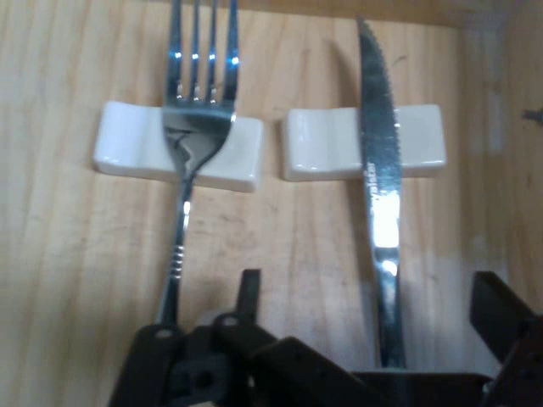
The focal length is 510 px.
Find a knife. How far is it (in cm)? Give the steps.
Pixel: (379, 146)
Opposite edges: (366, 193), (400, 191)
Size in the image = sqrt((400 - 366)^2 + (193 - 191)^2) = 34 px
Real size: about 1.6 cm
Depth = focal length * real size / size in the image = 510 * 1.6 / 34 = 24.0 cm
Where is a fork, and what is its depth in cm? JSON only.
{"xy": [197, 123], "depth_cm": 23.4}
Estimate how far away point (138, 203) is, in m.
0.245
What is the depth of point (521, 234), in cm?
23.5
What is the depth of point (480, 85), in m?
0.268
